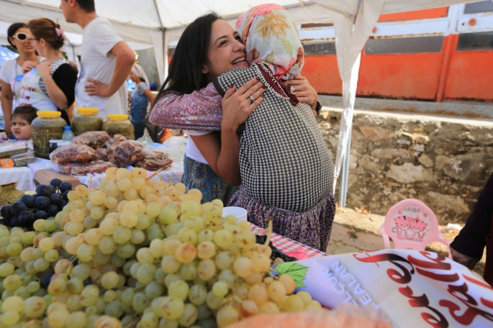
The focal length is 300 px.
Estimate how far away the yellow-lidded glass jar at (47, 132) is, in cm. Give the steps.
Opposite edges: (55, 110), (36, 156)
Actual size ≈ 37.7 cm
Size in the image = √((55 - 36)² + (156 - 110)²) = 50 px
Depth = focal length × actual size / size in the image = 300 × 37.7 / 50 = 226.2 cm
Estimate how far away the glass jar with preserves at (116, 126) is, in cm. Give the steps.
Opposite edges: (102, 126), (133, 126)
Actual size ≈ 25.2 cm
Size in the image = 133 - 102 = 31 px
Depth = focal length × actual size / size in the image = 300 × 25.2 / 31 = 243.9 cm
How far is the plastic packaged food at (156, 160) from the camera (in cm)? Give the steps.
Opposite edges: (135, 163), (171, 163)
Actual size ≈ 26.1 cm
Size in the image = 171 - 135 = 36 px
Depth = focal length × actual size / size in the image = 300 × 26.1 / 36 = 217.5 cm
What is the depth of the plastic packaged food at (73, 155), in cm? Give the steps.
Opposite edges: (50, 157), (96, 155)
Actual size ≈ 30.2 cm
Size in the image = √((96 - 50)² + (157 - 155)²) = 46 px
Depth = focal length × actual size / size in the image = 300 × 30.2 / 46 = 197.0 cm
